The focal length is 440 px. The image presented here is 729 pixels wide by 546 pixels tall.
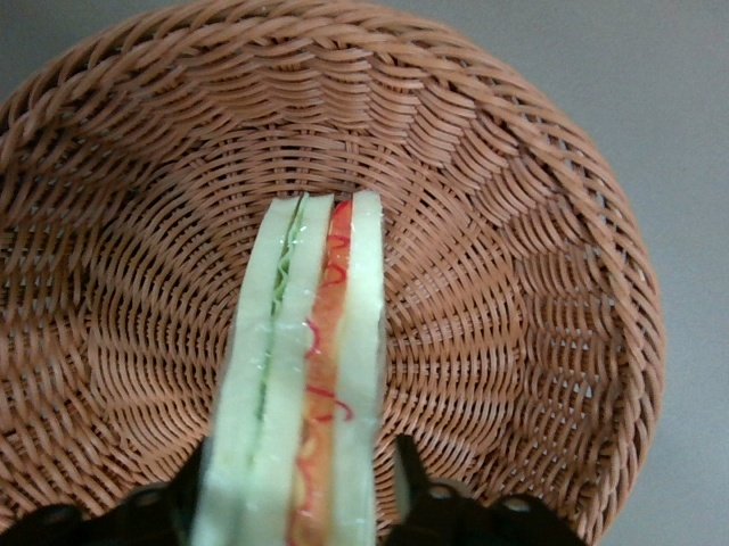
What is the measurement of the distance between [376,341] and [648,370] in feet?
0.360

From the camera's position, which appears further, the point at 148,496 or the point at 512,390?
the point at 512,390

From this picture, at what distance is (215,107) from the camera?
0.175 metres

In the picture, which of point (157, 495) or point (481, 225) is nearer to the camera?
point (157, 495)

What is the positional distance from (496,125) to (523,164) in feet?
0.060

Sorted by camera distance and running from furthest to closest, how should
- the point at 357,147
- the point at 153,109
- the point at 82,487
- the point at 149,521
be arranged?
the point at 82,487 → the point at 357,147 → the point at 153,109 → the point at 149,521

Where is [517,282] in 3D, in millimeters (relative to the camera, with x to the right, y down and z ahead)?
(70, 2, 205)

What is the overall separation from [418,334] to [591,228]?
0.090m

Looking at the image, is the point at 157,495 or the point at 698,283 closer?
the point at 157,495

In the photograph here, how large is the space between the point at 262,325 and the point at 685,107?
0.212 meters

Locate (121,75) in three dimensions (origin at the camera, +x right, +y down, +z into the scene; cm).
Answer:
(-8.4, -6.9, 14.9)

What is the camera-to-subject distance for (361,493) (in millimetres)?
126

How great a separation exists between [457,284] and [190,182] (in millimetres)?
128

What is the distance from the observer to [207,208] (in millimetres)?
199

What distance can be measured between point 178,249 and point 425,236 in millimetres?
114

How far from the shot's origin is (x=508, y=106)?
148 mm

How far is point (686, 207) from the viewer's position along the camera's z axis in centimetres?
21.4

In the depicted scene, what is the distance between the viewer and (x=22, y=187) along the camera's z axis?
0.165 m

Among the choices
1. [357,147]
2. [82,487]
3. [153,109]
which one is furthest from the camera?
[82,487]

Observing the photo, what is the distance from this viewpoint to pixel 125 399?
0.222m

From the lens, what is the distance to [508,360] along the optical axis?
0.214 m

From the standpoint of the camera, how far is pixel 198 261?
206mm

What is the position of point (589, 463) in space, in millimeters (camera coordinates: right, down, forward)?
(95, 79, 188)
